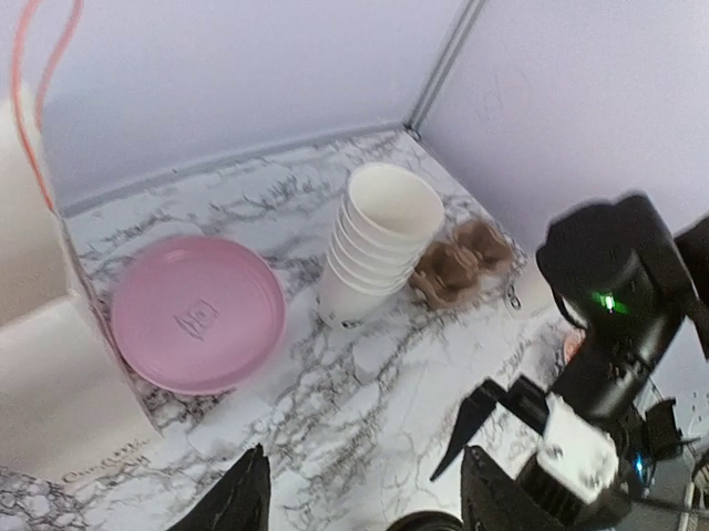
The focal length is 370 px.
How is the cup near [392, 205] positioned relative to the gripper's fingertips? Answer with x, y, z in centimetres, where the camera axes are x right, y down, z forward. Answer: (2.8, -11.6, 24.9)
